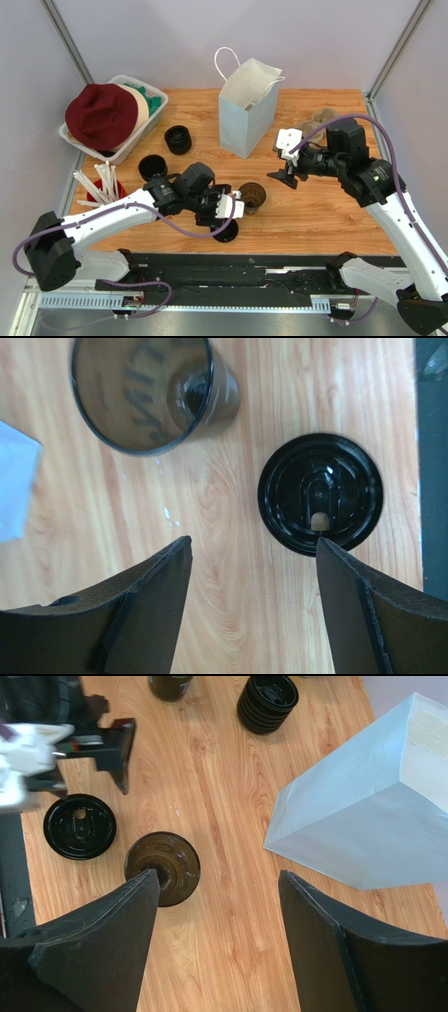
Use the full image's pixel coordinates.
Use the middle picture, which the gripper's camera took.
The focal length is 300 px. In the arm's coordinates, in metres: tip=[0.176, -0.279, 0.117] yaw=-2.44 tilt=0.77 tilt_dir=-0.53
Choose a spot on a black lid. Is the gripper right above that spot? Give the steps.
Black lid: pixel (319, 492)
Going straight down, the gripper lands at: (291, 515)
Error right in the image ≈ 0.021 m
Error up in the image ≈ 0.019 m
Image right, in the arm's axes = (cos(yaw), sin(yaw)) = (cos(-2.44), sin(-2.44)) = (-0.764, -0.645)
Image up, in the arm's axes = (-sin(yaw), cos(yaw)) = (0.645, -0.764)
Move = error right · image right + error up · image up = 0.021 · (-0.764, -0.645) + 0.019 · (0.645, -0.764) = (-0.004, -0.028) m
New position = tip + move = (0.176, -0.279) + (-0.004, -0.028) = (0.172, -0.307) m
Length of the move = √((-0.004)² + (-0.028)²) = 0.028 m
Lined up (within 0.02 m)? 0.028 ≥ 0.02, so no
